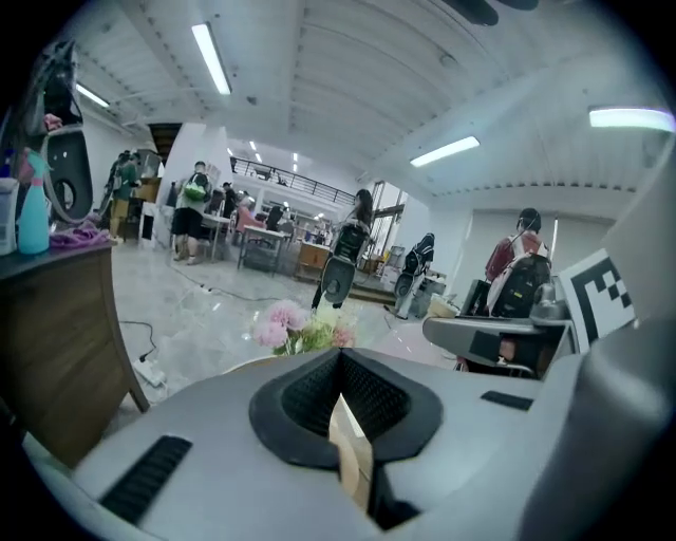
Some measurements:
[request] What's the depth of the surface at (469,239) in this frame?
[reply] 2.75 m
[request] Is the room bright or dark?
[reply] Bright
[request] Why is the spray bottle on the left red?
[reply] The spray bottle on the left is light blue, not red.
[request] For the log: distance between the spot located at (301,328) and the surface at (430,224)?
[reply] 4.24 m
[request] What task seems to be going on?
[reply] Possibly handling or arranging flowers
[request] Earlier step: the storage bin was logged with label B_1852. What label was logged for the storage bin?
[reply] B_1852
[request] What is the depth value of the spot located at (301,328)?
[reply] 0.31 m
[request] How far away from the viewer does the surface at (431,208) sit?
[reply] 3.60 m
